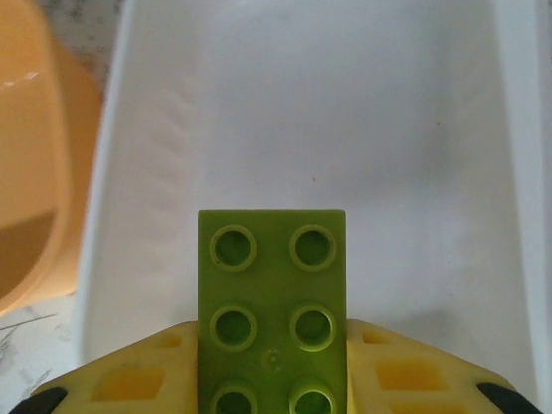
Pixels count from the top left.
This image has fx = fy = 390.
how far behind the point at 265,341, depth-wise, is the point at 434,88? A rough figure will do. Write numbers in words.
one hundred nineteen millimetres

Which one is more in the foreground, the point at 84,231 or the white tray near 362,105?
the point at 84,231

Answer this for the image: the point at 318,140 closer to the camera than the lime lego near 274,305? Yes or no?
no

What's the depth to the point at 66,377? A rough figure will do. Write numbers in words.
sixty-six millimetres

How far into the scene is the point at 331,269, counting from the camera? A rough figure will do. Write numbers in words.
eighty-three millimetres

